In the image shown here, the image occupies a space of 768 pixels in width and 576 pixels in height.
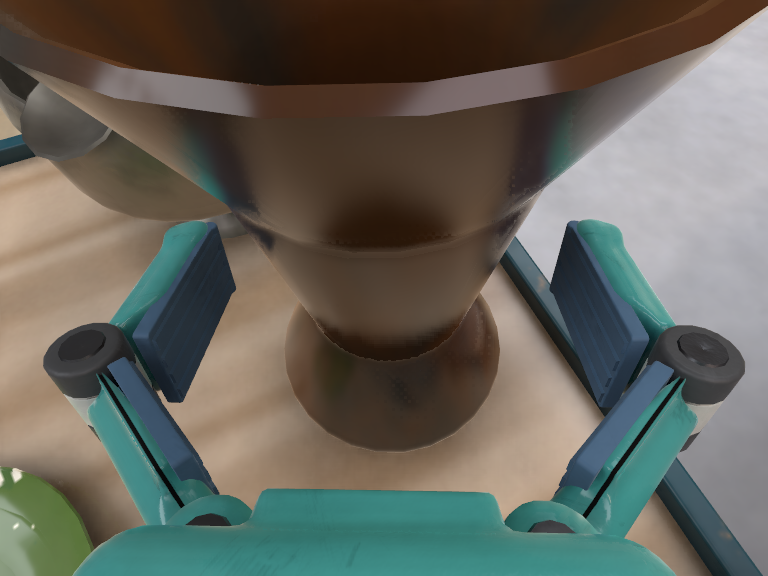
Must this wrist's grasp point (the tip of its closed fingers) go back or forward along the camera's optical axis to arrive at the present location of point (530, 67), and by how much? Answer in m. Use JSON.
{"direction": "back", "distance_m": 0.102}

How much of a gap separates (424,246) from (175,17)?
6.7 centimetres

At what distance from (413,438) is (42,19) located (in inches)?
6.04

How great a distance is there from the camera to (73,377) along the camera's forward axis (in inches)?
3.49

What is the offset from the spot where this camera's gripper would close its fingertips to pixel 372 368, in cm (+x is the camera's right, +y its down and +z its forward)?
(-0.6, 3.6, 1.4)

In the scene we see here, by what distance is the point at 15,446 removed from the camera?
0.222m

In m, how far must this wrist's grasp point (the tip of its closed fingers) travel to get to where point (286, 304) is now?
0.134

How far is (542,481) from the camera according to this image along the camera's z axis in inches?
8.10

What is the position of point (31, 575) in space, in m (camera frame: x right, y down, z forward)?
(-0.143, 0.117, 0.189)

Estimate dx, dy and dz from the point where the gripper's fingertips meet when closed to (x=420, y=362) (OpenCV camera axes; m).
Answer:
(0.010, 0.034, 0.014)

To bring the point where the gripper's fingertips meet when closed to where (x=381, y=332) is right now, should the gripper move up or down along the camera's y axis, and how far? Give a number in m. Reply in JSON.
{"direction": "down", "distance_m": 0.021}

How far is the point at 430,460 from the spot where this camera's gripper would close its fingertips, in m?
0.118

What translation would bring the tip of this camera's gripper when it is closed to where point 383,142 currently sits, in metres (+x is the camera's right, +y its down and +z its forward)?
(-0.002, -0.002, -0.098)

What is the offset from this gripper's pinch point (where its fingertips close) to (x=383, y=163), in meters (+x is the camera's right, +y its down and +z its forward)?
(-0.002, -0.002, -0.094)

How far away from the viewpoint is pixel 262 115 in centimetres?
3.4

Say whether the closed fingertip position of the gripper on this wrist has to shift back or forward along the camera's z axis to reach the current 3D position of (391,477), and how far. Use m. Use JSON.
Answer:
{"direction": "forward", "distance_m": 0.073}

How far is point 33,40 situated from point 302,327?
0.135 meters

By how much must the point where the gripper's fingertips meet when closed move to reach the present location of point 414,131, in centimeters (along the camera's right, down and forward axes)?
(0.1, -0.3, -10.0)

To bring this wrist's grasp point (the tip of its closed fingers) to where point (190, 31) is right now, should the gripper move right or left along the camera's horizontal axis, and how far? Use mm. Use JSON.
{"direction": "left", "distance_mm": 41}

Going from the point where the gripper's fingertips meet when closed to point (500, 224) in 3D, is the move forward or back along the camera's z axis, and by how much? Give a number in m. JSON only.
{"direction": "back", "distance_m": 0.054}
